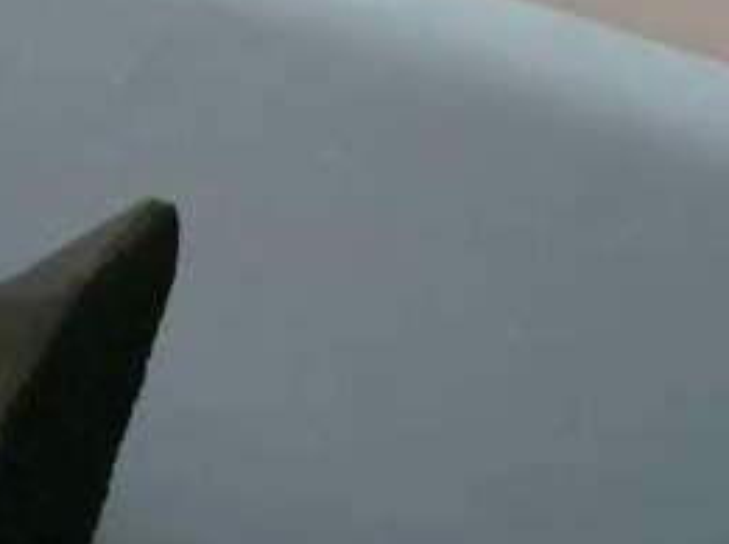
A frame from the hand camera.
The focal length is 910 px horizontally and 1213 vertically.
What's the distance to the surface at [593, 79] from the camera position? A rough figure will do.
Approximately 51 cm
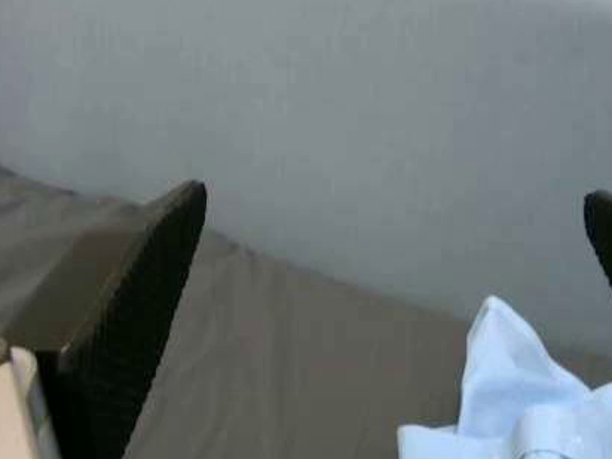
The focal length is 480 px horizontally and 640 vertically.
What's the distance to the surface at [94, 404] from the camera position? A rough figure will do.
Approximately 8 cm
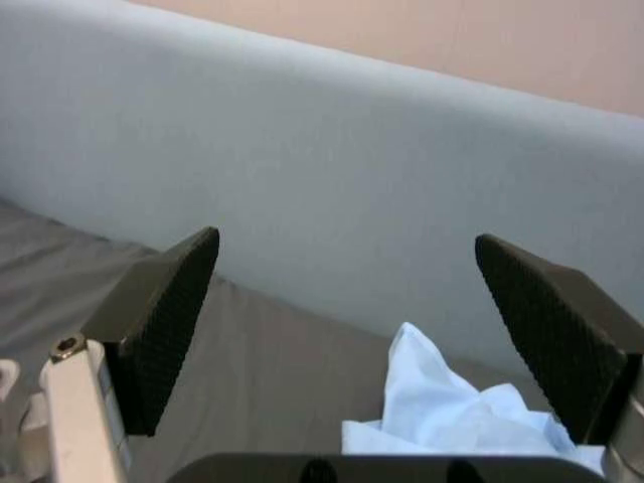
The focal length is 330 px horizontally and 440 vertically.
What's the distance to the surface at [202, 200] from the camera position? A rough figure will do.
Approximately 59 cm
